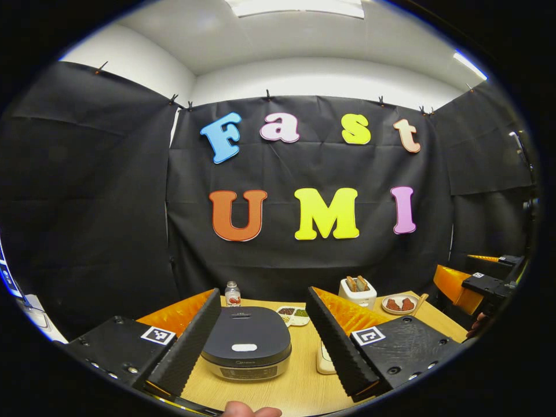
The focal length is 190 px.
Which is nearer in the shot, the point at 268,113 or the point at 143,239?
the point at 143,239

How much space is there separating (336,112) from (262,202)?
743 mm

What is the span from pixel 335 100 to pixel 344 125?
222mm

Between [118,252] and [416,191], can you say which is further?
[416,191]

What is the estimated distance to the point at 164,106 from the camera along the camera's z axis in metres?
0.78

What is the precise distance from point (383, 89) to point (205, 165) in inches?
58.54

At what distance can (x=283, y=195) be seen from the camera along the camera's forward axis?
36.49 inches

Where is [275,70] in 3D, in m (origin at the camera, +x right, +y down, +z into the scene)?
(0.003, -1.275, 1.101)

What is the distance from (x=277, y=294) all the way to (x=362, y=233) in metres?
0.55

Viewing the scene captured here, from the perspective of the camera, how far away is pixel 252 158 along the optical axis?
93.7cm

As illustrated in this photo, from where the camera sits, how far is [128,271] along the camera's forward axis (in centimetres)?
59.5

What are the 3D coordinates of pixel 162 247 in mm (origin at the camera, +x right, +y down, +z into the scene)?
(-617, 235, 833)

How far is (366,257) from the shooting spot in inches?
33.22

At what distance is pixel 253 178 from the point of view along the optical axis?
93.3 cm

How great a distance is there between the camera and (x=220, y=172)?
0.94 m

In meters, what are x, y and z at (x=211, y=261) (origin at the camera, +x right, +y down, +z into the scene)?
(-0.348, 0.316, 0.888)

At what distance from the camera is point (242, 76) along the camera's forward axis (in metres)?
1.18

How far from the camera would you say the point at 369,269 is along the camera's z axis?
0.84 meters

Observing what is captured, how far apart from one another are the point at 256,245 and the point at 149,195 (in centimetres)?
62.4

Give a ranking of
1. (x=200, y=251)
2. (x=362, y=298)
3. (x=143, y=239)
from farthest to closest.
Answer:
(x=200, y=251) > (x=143, y=239) > (x=362, y=298)

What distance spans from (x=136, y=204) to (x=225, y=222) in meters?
0.47

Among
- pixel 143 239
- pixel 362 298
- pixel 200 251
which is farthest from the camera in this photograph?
pixel 200 251

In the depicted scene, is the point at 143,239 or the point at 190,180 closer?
the point at 143,239
